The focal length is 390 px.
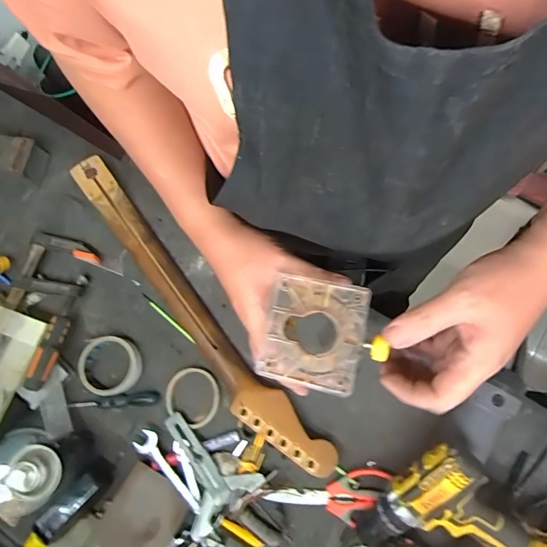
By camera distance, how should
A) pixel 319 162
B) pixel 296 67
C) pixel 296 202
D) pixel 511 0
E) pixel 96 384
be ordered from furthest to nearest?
1. pixel 96 384
2. pixel 296 202
3. pixel 319 162
4. pixel 296 67
5. pixel 511 0

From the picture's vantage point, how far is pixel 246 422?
561 mm

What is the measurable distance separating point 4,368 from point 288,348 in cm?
48.3

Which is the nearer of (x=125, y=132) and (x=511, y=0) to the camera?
(x=511, y=0)

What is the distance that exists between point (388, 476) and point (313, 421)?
4.96 inches

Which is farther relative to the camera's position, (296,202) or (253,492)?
(253,492)

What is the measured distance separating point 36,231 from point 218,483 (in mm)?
518

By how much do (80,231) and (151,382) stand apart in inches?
11.72

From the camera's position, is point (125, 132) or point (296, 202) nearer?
point (296, 202)

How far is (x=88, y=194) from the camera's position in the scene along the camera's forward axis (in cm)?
66.1

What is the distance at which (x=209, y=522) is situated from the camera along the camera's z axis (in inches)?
20.70

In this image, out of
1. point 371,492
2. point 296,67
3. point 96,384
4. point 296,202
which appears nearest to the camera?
point 296,67

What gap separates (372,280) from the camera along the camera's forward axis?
476mm

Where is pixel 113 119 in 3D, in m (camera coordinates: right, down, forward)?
(-0.153, -0.147, 0.368)

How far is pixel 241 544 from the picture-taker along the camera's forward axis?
21.35 inches

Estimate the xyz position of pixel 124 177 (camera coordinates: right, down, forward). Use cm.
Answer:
(-26.5, -17.1, 68.5)

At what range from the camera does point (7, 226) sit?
68.3 centimetres

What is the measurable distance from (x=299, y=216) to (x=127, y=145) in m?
0.19

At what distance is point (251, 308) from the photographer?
346 millimetres

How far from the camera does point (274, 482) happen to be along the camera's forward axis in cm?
56.3

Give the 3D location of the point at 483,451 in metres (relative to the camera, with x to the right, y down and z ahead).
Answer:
(0.284, 0.241, 0.523)

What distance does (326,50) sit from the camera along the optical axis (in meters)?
0.19

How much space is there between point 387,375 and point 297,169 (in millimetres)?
188
